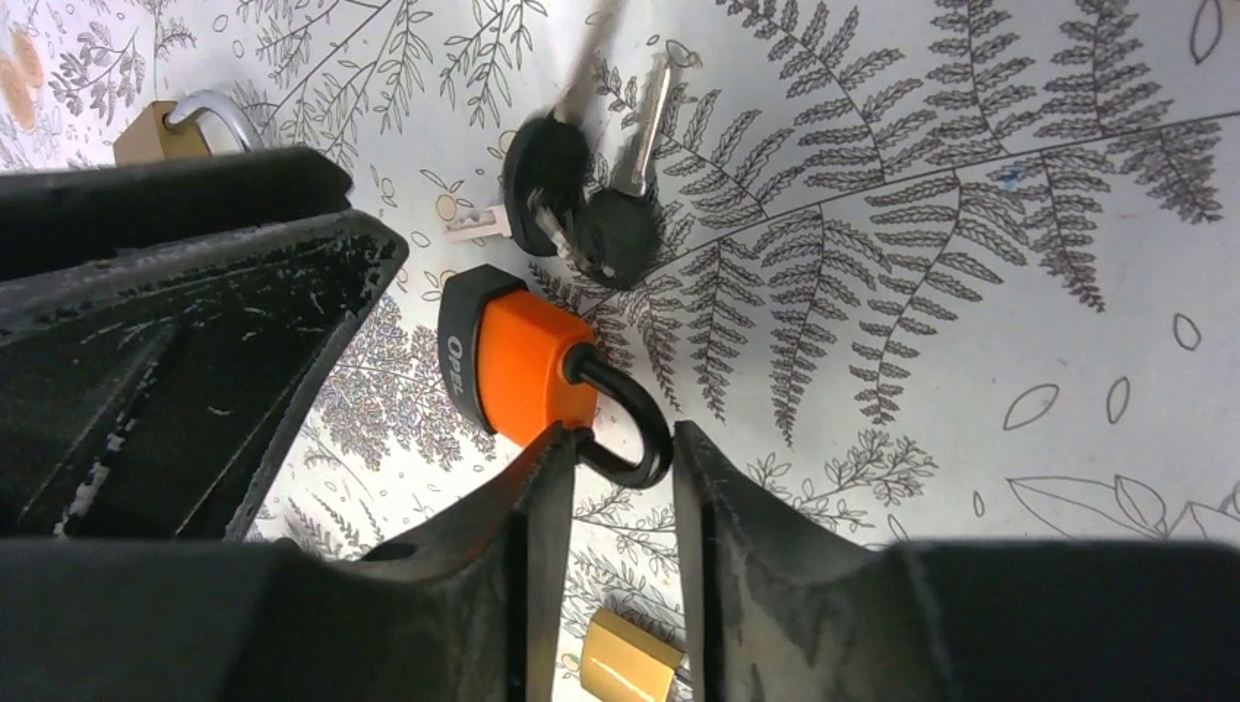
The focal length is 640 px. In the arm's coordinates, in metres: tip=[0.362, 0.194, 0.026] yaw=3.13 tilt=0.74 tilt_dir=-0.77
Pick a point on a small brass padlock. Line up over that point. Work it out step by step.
Small brass padlock: pixel (161, 138)
Spot straight below the gripper: (632, 428)
Error right in the picture ~ -0.217 m
Error up in the picture ~ 0.061 m
Picture right, in the arm's axes = (cos(yaw), sin(yaw)) = (cos(3.13), sin(3.13)) = (-1.000, 0.012)
Picture up, in the arm's axes = (-sin(yaw), cos(yaw)) = (-0.012, -1.000)
Move = error right * picture right + error up * picture up = -0.217 * (-1.000, 0.012) + 0.061 * (-0.012, -1.000) = (0.216, -0.064) m
Target = tip + move = (0.362, 0.194) + (0.216, -0.064) = (0.578, 0.130) m
Distance to move = sqrt(0.216**2 + (-0.064)**2) = 0.225 m
Lined up already (within 0.02 m)? 0.225 >= 0.02, so no
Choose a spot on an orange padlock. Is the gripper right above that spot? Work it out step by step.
Orange padlock: pixel (527, 372)
Spot straight below the gripper: (632, 428)
Error right in the picture ~ -0.026 m
Error up in the picture ~ 0.012 m
Picture right, in the arm's axes = (cos(yaw), sin(yaw)) = (cos(3.13), sin(3.13)) = (-1.000, 0.012)
Picture up, in the arm's axes = (-sin(yaw), cos(yaw)) = (-0.012, -1.000)
Move = error right * picture right + error up * picture up = -0.026 * (-1.000, 0.012) + 0.012 * (-0.012, -1.000) = (0.026, -0.012) m
Target = tip + move = (0.362, 0.194) + (0.026, -0.012) = (0.388, 0.182) m
Distance to move = sqrt(0.026**2 + (-0.012)**2) = 0.029 m
Lined up (within 0.02 m)? 0.029 >= 0.02, so no
